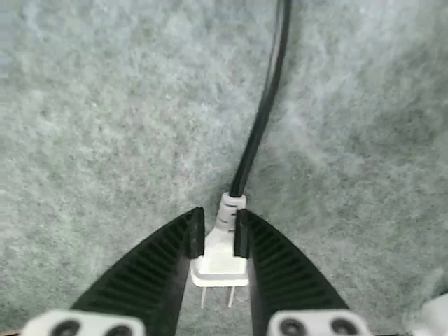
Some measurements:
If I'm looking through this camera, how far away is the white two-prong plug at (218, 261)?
Approximately 12.6 cm.
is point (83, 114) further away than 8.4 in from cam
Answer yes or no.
No.
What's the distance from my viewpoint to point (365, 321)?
The camera is 15.4 cm from point (365, 321).
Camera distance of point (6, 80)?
Estimated at 10.4 cm.
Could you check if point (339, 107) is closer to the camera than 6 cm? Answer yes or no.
No.
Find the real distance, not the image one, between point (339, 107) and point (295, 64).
Close to 2.1 cm.
